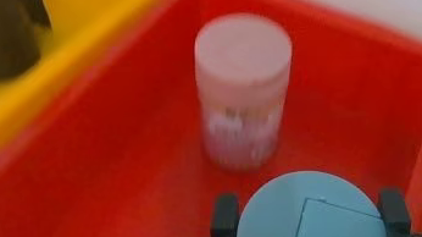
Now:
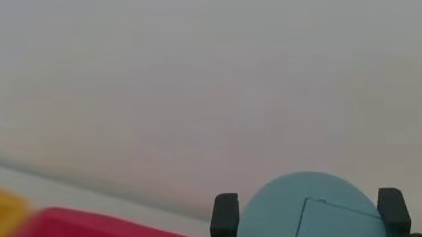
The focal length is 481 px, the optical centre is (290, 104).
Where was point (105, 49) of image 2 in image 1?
out of view
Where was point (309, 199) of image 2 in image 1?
moved
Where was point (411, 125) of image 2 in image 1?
out of view
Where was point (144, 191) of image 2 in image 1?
out of view
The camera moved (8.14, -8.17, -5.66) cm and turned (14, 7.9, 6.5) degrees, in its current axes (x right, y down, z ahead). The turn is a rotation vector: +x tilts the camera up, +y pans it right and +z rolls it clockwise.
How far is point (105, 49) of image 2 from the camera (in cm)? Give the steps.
In image 1: out of view, so can't triangulate
Depth: about 39.9 cm
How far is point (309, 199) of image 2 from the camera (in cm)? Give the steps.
In image 1: it moved, so can't triangulate
Depth: about 15.5 cm
